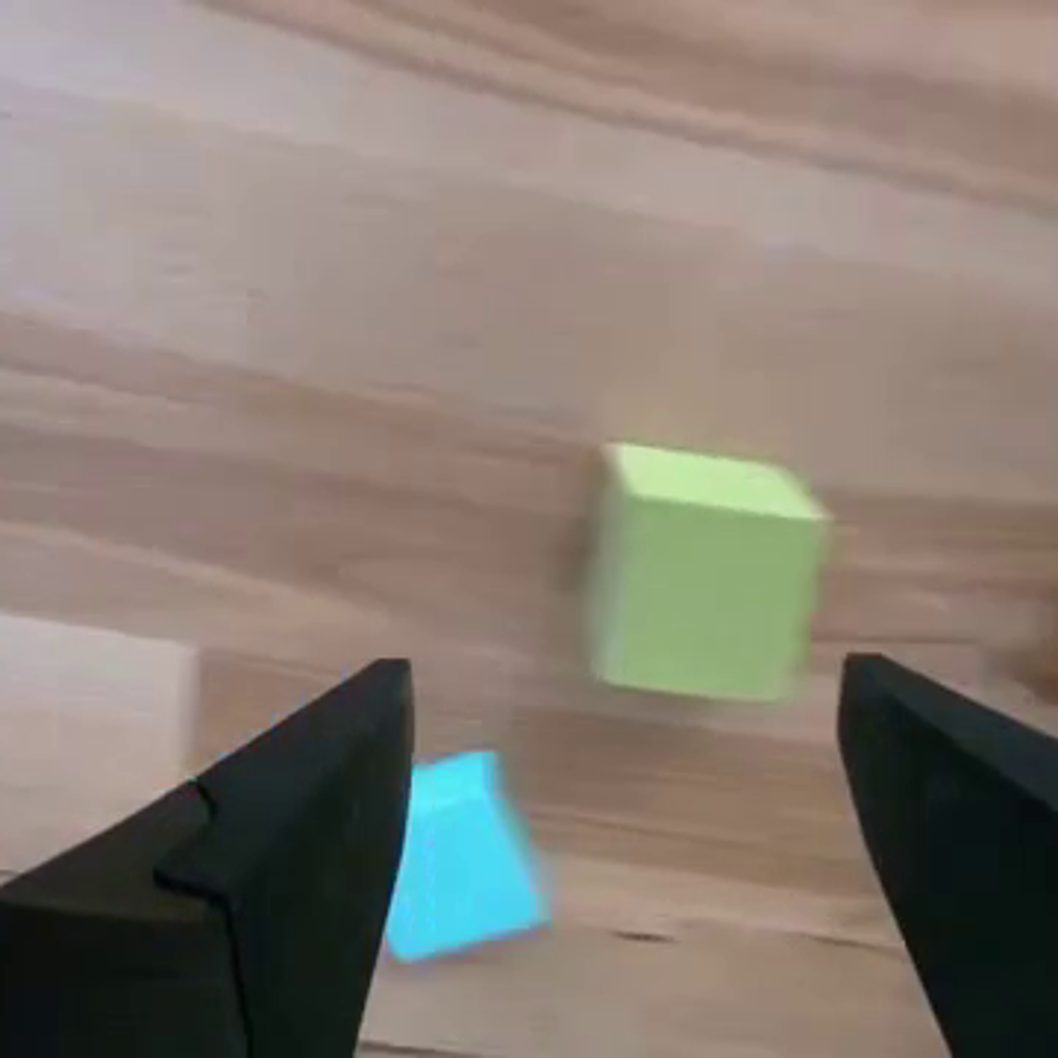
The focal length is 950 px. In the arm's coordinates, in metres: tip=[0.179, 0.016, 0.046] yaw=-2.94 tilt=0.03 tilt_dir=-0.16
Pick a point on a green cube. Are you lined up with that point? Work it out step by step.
Green cube: pixel (706, 568)
Where the gripper would land: (627, 588)
Offset right in the image ≈ 0.012 m
Offset up in the image ≈ 0.004 m
Image right, in the arm's axes = (cos(yaw), sin(yaw)) = (cos(-2.94), sin(-2.94)) = (-0.980, -0.200)
Image up, in the arm's axes = (-sin(yaw), cos(yaw)) = (0.200, -0.980)
Move = offset right × image right + offset up × image up = 0.012 × (-0.980, -0.200) + 0.004 × (0.200, -0.980) = (-0.011, -0.006) m
New position = tip + move = (0.179, 0.016) + (-0.011, -0.006) = (0.168, 0.010) m
Distance to move = √((-0.011)² + (-0.006)²) = 0.013 m
Lined up (within 0.02 m)? 0.013 < 0.02, so yes
